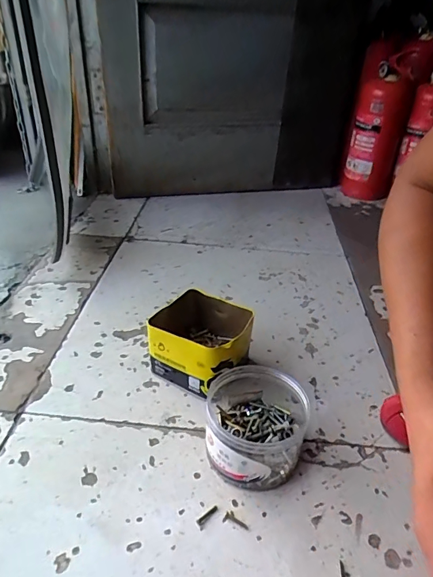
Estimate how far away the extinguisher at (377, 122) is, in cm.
117.0
